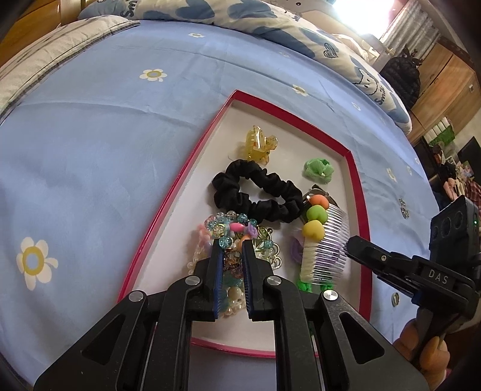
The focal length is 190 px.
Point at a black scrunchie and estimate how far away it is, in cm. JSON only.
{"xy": [228, 198], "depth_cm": 15.0}
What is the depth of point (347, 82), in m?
0.61
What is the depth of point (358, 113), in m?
0.47
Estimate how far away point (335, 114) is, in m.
0.37
